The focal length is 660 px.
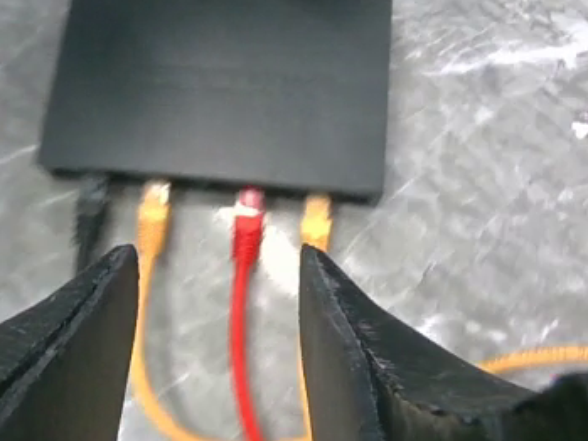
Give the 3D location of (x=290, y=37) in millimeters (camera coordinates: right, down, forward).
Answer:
(-2, -87, 311)

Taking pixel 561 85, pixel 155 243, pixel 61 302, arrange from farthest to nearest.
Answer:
pixel 561 85
pixel 155 243
pixel 61 302

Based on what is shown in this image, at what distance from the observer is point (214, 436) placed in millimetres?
292

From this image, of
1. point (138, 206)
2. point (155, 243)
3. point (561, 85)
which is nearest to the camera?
point (155, 243)

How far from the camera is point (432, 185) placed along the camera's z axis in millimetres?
322

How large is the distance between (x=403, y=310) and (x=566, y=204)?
9.3 cm

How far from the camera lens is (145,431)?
29.1 centimetres

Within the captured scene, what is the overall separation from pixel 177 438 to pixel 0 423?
0.221 m

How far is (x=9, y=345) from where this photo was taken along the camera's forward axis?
0.287 feet

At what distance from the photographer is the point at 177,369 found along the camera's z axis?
0.978 ft

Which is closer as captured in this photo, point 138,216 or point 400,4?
point 138,216

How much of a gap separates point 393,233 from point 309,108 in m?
0.070

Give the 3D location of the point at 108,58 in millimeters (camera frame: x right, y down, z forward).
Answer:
(-88, -77, 307)

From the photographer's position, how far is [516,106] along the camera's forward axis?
1.091ft

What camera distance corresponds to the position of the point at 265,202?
318 mm

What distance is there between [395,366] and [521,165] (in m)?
0.262

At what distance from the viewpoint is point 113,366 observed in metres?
0.123

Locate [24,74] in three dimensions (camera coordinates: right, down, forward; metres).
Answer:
(-0.140, -0.076, 0.331)

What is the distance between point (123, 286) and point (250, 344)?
0.580ft

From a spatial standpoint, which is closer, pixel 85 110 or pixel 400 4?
pixel 85 110

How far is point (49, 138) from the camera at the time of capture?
0.297 m

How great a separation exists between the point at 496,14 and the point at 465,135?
0.230 feet
